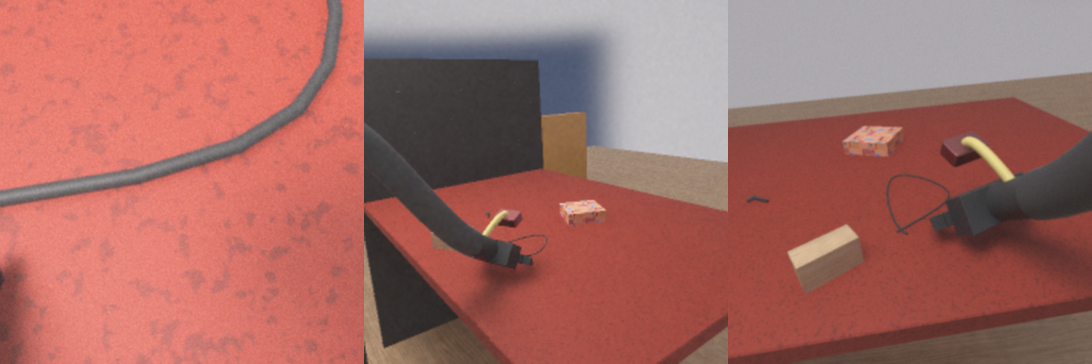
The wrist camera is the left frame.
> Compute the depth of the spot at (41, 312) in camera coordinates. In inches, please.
4.1 inches
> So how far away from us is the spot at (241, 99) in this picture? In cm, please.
11.4 centimeters
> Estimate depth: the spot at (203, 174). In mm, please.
109 millimeters
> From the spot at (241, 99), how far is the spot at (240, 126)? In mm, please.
8 millimeters
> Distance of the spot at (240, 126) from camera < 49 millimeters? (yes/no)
No
